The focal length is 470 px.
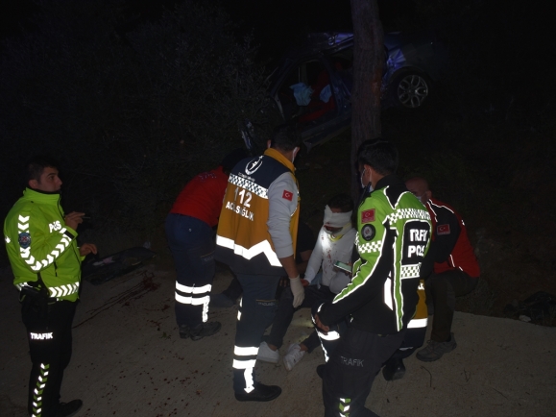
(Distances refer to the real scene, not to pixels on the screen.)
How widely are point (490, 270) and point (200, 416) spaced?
375 cm

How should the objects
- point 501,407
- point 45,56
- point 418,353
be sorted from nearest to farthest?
1. point 501,407
2. point 418,353
3. point 45,56

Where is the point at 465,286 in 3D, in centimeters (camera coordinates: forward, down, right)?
(415, 70, 167)

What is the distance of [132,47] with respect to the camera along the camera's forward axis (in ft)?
25.4

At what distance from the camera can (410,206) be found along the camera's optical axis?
2.77m

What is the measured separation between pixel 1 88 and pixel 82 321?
14.9ft

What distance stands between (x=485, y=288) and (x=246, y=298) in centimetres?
298

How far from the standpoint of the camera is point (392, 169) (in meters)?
2.91

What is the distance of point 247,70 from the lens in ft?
24.8

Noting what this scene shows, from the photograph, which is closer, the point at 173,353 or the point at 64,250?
the point at 64,250

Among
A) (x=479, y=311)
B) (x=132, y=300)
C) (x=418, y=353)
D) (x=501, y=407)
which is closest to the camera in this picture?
(x=501, y=407)

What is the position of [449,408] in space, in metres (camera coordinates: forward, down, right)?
(3.54, 1.52, 1.31)

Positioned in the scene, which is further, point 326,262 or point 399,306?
point 326,262

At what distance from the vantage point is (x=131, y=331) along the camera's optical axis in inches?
205

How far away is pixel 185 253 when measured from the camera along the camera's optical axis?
458 centimetres

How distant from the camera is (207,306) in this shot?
15.9 feet

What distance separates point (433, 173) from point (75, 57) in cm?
587

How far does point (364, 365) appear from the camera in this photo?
2838 millimetres

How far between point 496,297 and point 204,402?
3.43 metres

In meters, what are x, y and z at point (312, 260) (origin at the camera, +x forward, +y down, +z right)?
(4.31, 0.48, 0.32)

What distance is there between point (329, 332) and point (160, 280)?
11.4 ft

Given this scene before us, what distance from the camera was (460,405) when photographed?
11.7ft
